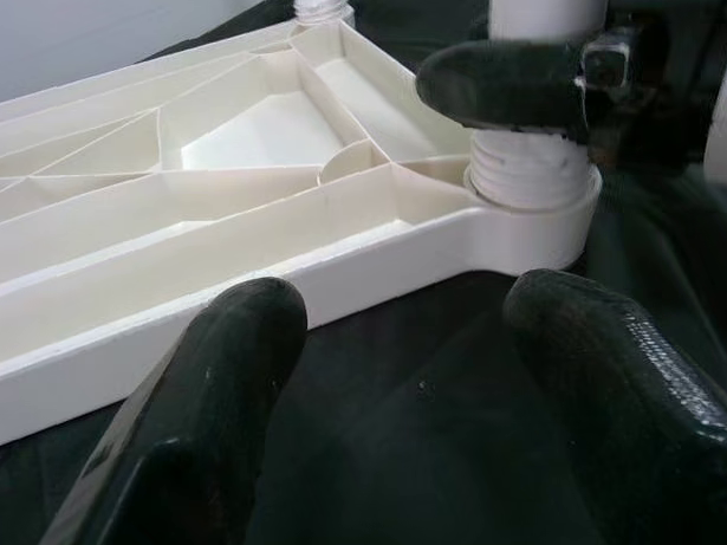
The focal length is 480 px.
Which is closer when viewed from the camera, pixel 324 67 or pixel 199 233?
pixel 199 233

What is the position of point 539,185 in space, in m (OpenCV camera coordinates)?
(0.065, -0.033, 0.180)

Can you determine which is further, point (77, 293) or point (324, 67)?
point (324, 67)

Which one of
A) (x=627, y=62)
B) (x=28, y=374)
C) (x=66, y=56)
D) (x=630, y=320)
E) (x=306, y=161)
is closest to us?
(x=630, y=320)

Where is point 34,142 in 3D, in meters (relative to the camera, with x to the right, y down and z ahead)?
(-0.233, -0.092, 0.340)

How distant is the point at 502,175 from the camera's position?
0.183 metres

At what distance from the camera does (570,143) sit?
0.165 meters

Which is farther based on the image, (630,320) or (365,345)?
(365,345)

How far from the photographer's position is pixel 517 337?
3.89 inches

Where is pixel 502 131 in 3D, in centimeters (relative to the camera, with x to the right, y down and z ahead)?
(4.8, -4.9, 16.7)

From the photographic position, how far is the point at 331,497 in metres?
0.159

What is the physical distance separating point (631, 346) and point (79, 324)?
20.7cm

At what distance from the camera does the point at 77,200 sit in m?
0.242

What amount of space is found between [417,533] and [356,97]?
0.286 metres

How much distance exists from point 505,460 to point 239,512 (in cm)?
11.5

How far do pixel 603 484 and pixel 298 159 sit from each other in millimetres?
250

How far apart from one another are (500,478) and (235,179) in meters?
0.181

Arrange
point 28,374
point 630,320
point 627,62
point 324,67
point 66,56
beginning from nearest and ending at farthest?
1. point 630,320
2. point 627,62
3. point 28,374
4. point 324,67
5. point 66,56

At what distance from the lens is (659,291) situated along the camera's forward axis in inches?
7.87

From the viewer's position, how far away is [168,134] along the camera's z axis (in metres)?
0.324

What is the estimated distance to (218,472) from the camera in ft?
0.198

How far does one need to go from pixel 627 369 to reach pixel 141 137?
1.055ft

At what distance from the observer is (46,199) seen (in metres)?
0.269
